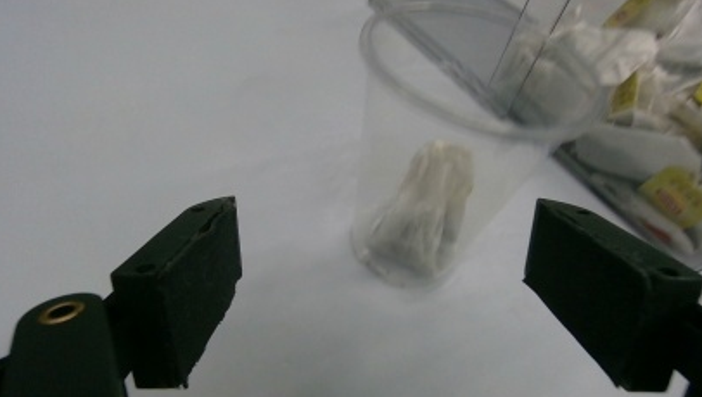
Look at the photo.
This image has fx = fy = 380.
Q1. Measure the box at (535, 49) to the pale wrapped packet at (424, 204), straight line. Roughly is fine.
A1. 0.07 metres.

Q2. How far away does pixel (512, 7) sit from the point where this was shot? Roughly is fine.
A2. 0.38 metres.

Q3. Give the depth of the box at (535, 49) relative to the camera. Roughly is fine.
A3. 0.13 metres.

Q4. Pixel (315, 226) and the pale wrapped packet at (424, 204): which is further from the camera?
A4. Pixel (315, 226).

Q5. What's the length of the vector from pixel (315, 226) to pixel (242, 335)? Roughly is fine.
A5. 0.06 metres.

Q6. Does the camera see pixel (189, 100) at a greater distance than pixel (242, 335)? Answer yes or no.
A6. Yes.

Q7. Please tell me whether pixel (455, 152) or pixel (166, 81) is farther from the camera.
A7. Pixel (166, 81).

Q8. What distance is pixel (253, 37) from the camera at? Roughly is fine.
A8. 0.28 metres.

